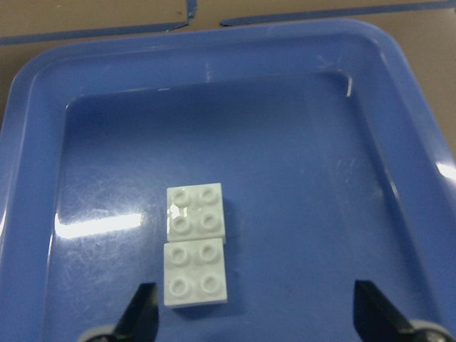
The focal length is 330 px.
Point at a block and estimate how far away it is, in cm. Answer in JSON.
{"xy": [195, 281], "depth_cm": 17.0}
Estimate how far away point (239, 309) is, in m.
0.183
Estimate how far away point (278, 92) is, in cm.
25.2
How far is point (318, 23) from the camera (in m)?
0.242
